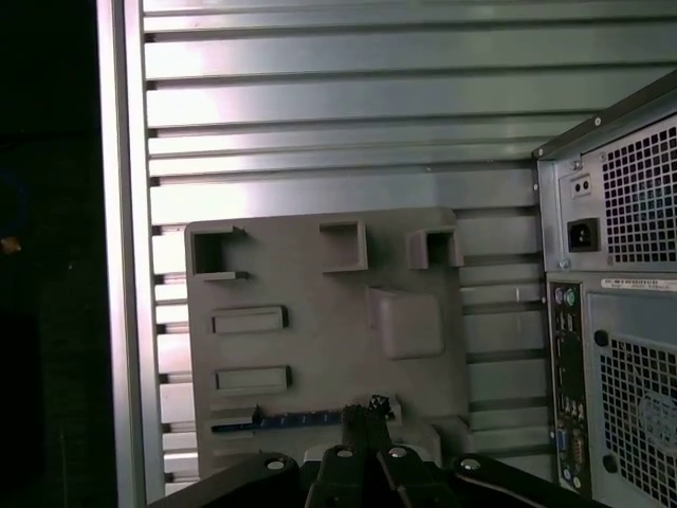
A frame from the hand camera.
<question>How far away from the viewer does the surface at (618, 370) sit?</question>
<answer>About 260 millimeters</answer>
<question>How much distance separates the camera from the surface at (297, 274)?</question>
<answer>About 331 millimeters</answer>
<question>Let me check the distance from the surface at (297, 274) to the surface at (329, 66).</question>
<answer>About 173 millimeters</answer>
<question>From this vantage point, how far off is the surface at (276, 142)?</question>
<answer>About 341 millimeters</answer>
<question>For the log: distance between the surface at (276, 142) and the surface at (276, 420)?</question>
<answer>About 218 millimeters</answer>
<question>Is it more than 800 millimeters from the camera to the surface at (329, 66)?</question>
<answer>No</answer>
